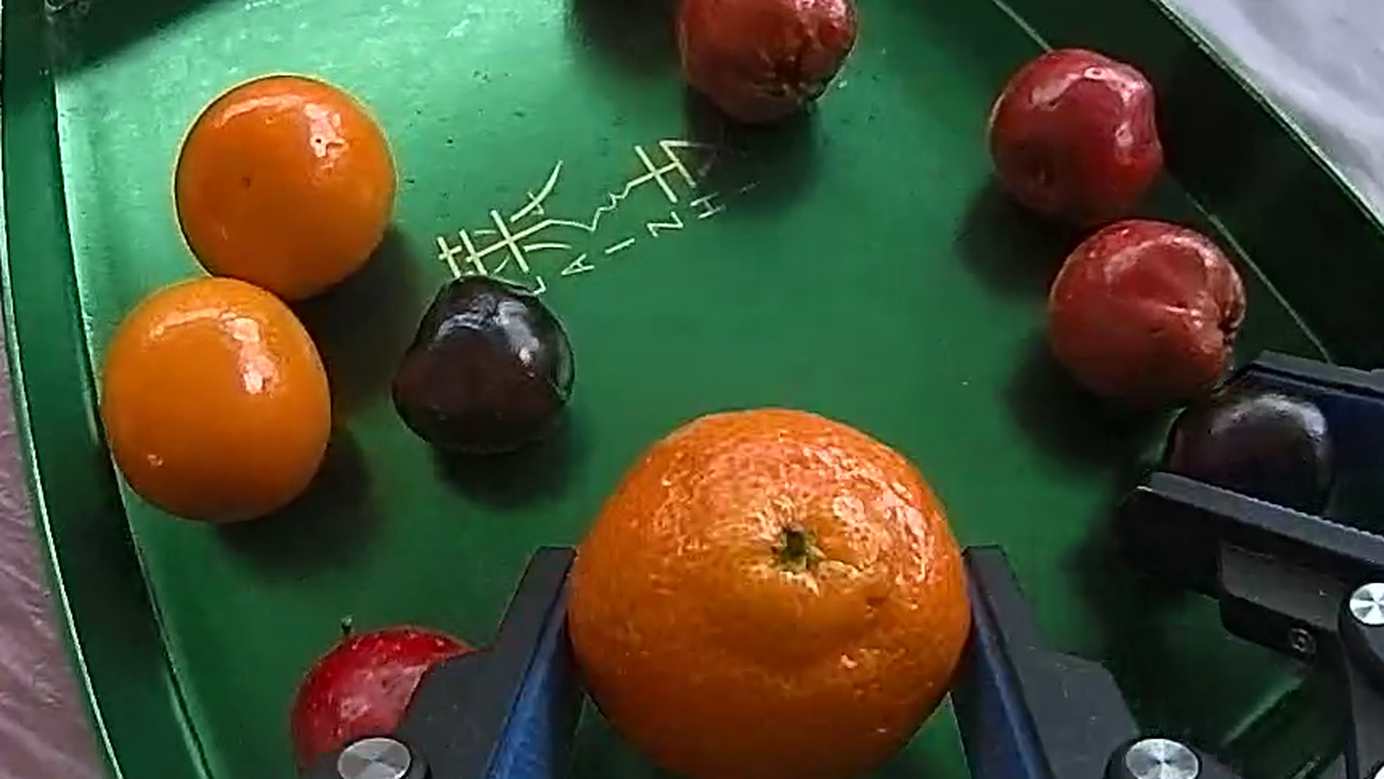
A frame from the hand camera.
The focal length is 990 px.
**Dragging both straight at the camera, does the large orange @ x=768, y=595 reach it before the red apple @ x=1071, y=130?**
yes

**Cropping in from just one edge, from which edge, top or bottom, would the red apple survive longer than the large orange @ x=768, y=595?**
bottom

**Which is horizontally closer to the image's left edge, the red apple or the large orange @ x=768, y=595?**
the large orange

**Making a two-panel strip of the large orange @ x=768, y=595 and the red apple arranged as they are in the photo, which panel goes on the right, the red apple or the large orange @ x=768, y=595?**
the red apple

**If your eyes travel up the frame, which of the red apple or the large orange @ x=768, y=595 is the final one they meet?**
the red apple

